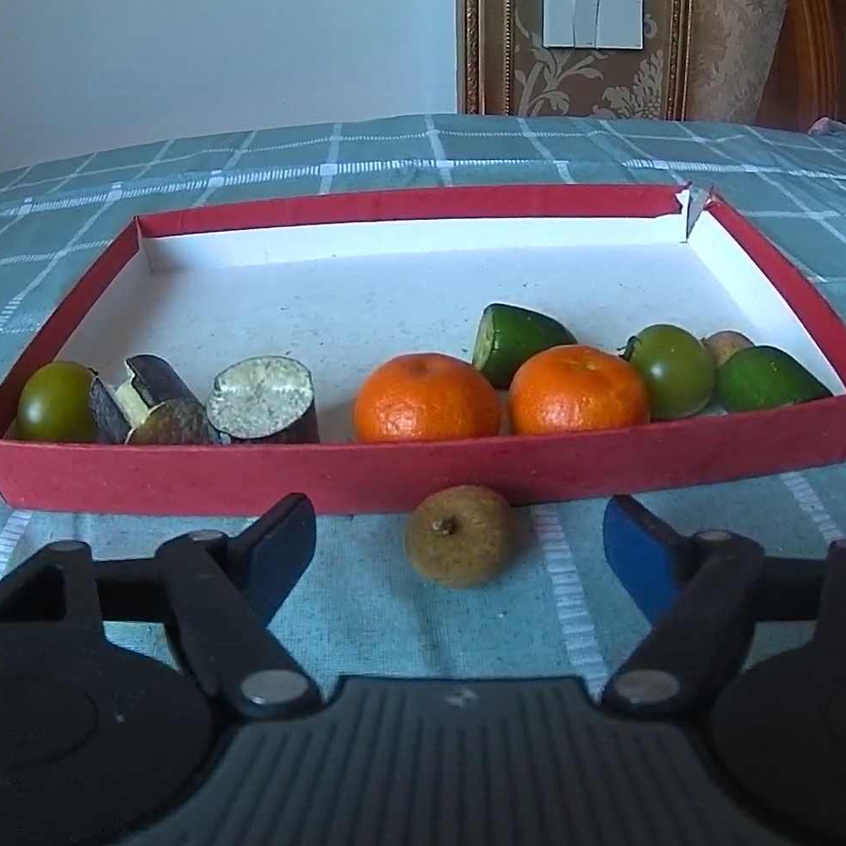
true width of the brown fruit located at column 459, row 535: 2.8 cm
